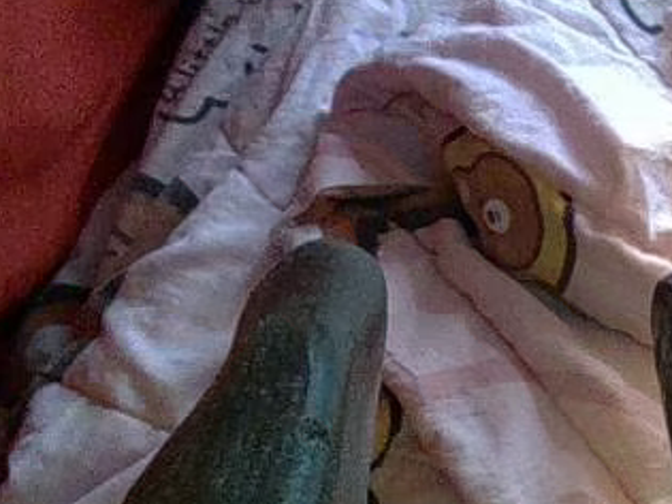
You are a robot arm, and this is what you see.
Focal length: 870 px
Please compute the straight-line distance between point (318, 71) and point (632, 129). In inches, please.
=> approximately 6.3 in
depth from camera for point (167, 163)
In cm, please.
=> approximately 43.6 cm
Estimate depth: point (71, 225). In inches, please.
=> approximately 17.7 in
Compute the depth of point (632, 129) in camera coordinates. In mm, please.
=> approximately 303 mm
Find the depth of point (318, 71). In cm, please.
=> approximately 40.6 cm
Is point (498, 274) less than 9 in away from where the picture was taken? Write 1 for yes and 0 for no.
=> 0
